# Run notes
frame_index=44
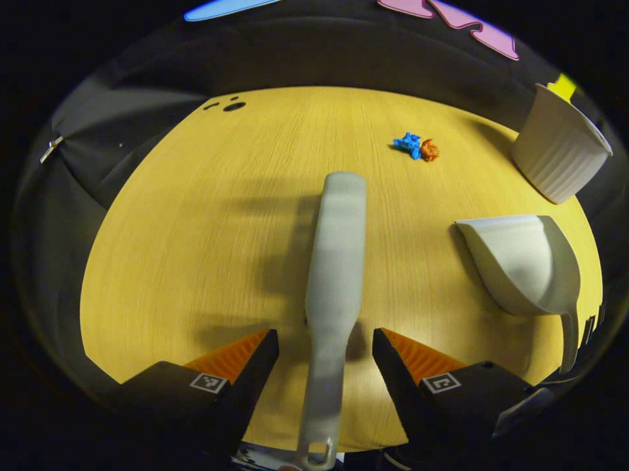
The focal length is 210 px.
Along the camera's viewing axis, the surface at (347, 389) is 12cm out.
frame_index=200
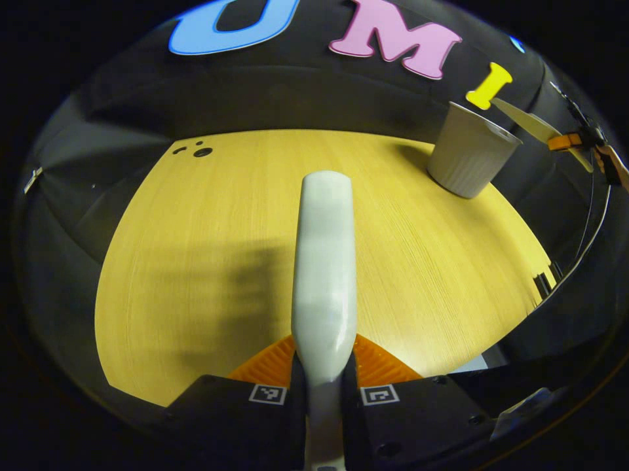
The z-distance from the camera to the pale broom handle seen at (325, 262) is 11cm.
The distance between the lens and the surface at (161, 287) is 23cm.
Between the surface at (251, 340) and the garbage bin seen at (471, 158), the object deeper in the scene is the garbage bin seen at (471, 158).
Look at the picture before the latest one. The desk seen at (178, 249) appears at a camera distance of 19cm.
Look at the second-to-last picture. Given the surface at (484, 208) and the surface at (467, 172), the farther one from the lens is the surface at (467, 172).
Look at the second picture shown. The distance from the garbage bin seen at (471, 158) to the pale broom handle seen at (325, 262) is 44cm.
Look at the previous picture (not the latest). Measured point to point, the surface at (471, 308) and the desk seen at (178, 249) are 31cm apart.
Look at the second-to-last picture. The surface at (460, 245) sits 19cm from the camera.
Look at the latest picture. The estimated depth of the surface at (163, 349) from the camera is 17cm.
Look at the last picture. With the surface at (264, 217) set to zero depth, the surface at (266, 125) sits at 23cm.
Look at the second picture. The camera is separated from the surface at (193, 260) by 27cm.
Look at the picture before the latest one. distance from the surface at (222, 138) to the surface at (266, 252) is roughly 26cm
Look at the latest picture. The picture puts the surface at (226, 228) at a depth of 31cm.
